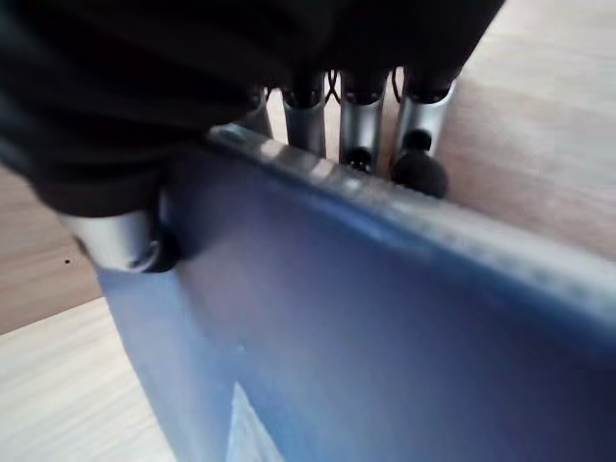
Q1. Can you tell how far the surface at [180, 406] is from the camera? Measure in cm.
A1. 16.2 cm

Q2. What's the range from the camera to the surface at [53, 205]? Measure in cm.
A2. 7.0 cm

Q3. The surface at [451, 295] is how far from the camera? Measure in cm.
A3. 5.0 cm

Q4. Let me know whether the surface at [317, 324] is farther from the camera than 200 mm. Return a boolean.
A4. false

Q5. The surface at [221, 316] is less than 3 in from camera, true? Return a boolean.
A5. false

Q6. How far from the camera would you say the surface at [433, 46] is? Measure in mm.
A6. 66 mm

